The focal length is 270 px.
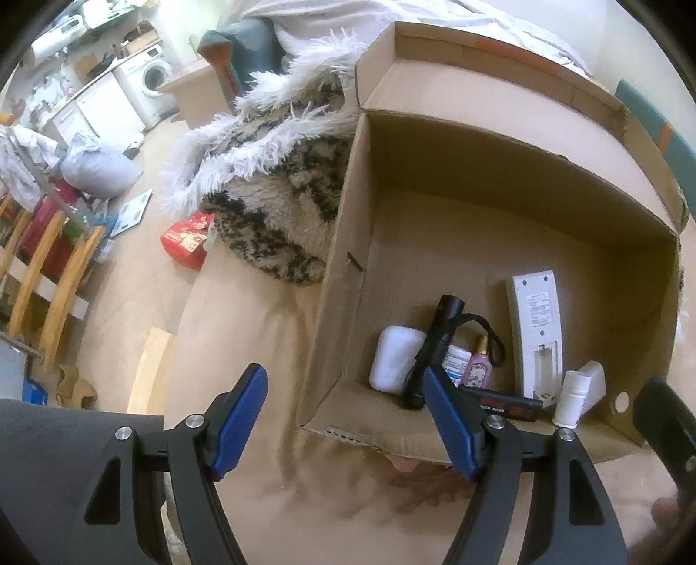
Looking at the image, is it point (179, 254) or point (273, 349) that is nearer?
point (273, 349)

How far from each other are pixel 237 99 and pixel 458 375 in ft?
1.282

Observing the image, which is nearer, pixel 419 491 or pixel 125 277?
pixel 419 491

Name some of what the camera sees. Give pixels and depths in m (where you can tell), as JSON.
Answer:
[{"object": "red packet", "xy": [185, 239], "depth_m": 0.787}, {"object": "white remote", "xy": [537, 330], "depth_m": 0.178}, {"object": "shaggy patterned blanket", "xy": [279, 191], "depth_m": 0.215}, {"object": "white pill bottle", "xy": [572, 398]}, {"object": "white case", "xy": [396, 359], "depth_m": 0.201}, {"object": "black flashlight", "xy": [437, 343], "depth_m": 0.184}]

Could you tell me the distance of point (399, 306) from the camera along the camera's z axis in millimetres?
221

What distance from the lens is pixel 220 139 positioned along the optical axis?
0.857 feet

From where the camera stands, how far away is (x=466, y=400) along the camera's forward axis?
0.082 meters

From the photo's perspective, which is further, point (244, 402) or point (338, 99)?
point (338, 99)

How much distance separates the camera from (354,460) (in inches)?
7.37

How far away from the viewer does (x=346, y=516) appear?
6.54 inches

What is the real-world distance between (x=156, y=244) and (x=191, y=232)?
1.021ft

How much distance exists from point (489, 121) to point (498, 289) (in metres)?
0.140

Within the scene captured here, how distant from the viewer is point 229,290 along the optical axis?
0.864ft

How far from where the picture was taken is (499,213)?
0.678 ft

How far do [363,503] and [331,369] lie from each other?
12.3 cm

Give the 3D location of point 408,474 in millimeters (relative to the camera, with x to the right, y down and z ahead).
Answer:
(51, 145, 178)

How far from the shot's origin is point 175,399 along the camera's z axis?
0.219 metres

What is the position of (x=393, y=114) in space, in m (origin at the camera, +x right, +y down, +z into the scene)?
(0.027, -0.103, 0.125)
